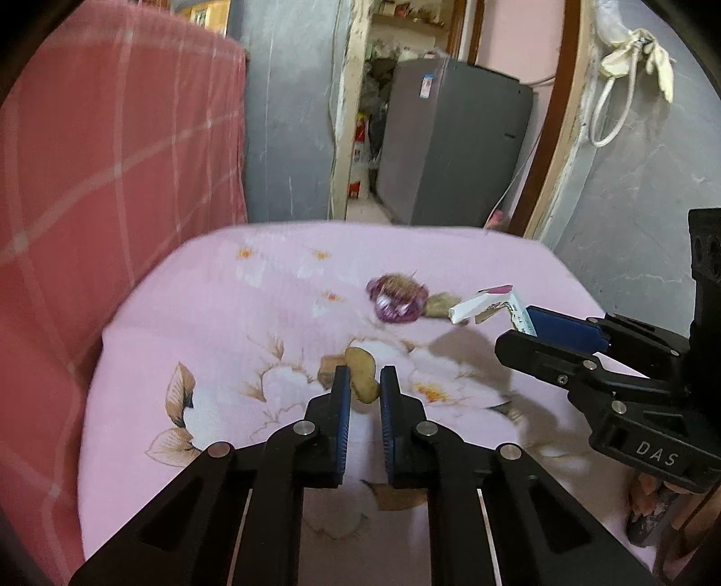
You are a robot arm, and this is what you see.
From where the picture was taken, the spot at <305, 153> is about 0.559 m away.
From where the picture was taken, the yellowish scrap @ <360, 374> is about 0.117 m away.
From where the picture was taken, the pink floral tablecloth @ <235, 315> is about 0.161 m away.
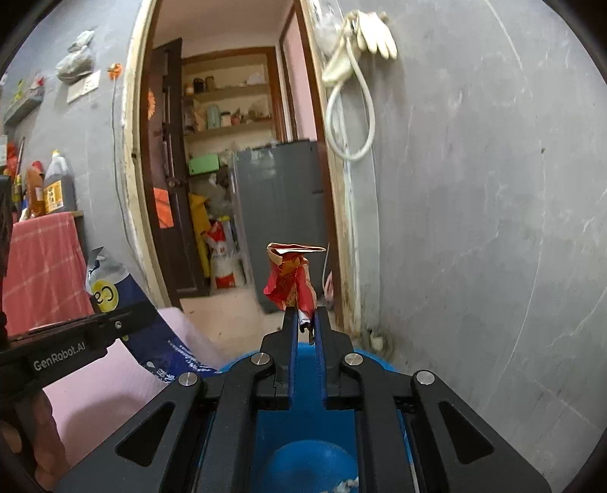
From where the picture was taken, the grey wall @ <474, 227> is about 0.415 m away.
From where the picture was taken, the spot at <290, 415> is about 0.364 m away.
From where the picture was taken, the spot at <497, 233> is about 0.352 m away.
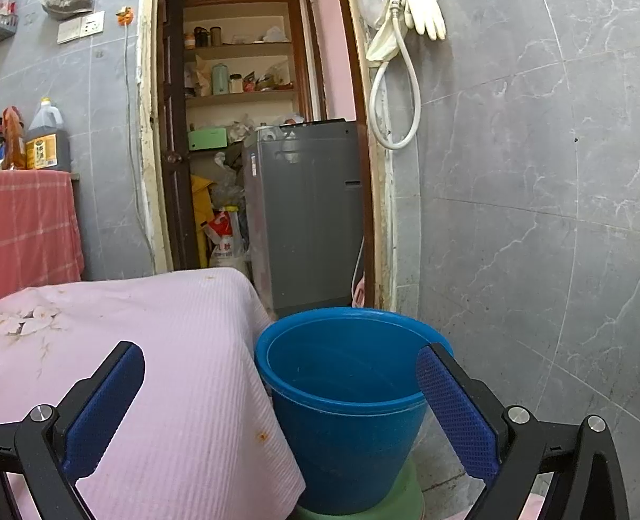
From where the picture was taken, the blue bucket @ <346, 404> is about 0.307 m away.
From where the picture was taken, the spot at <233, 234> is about 1.807 m away.
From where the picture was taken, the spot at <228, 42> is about 1.892 m away.
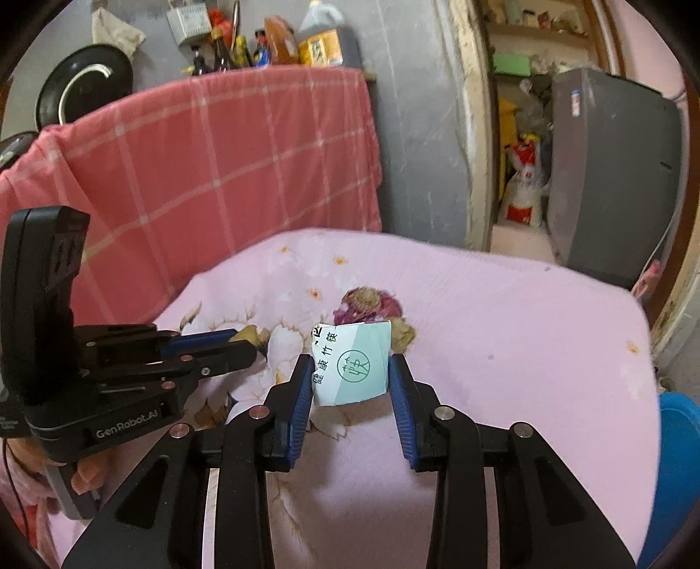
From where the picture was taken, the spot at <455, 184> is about 0.572 m away.
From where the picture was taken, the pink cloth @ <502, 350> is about 0.142 m away.
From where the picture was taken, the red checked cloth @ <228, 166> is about 0.290 m away.
